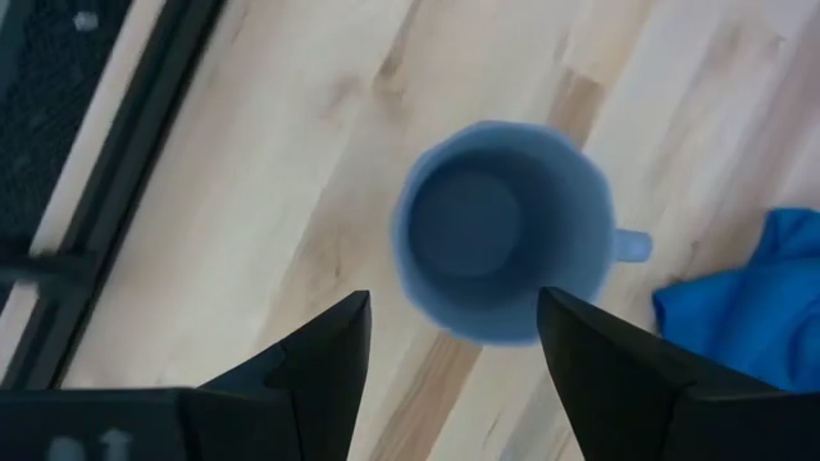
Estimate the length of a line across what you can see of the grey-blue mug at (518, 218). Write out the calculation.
True size ≈ 8.8 cm
Edges: (410, 299), (593, 163)
Apparent size = sqrt((593 - 410)^2 + (299 - 163)^2) = 228 px
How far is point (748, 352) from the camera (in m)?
0.241
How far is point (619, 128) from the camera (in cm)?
25.9
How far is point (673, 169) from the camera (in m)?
0.262
